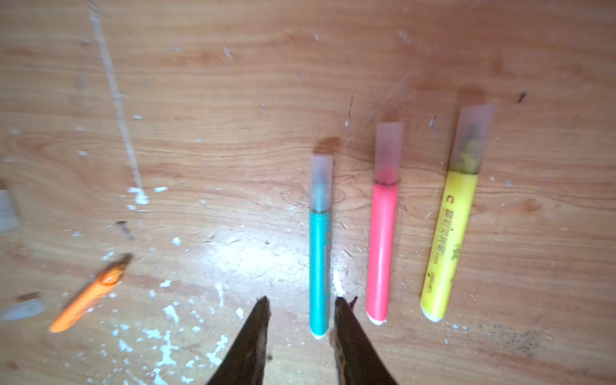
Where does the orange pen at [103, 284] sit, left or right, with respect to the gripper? left
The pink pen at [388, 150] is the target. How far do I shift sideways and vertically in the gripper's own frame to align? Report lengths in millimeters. right 54 mm / up 47 mm
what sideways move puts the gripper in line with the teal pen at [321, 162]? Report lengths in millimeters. right 15 mm
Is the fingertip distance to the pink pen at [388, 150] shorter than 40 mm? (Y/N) N
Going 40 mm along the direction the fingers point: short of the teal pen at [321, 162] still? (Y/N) Y
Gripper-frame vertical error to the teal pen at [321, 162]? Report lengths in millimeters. up 38 mm
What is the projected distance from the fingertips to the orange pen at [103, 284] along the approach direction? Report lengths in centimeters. 7.4 cm
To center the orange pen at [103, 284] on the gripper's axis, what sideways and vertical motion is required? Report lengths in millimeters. left 172 mm / down 70 mm
